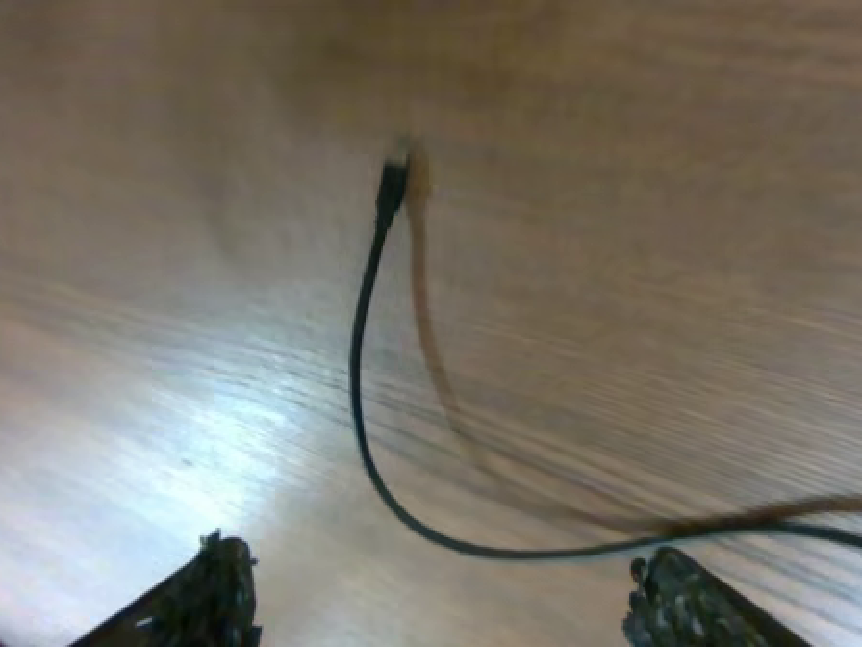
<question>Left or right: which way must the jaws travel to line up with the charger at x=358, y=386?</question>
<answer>left</answer>
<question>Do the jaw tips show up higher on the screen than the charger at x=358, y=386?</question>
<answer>no</answer>
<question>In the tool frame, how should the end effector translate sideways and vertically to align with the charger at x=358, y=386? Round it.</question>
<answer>left by 4 centimeters, then down by 6 centimeters</answer>
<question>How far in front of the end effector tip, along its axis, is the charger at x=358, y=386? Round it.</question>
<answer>approx. 17 centimeters</answer>
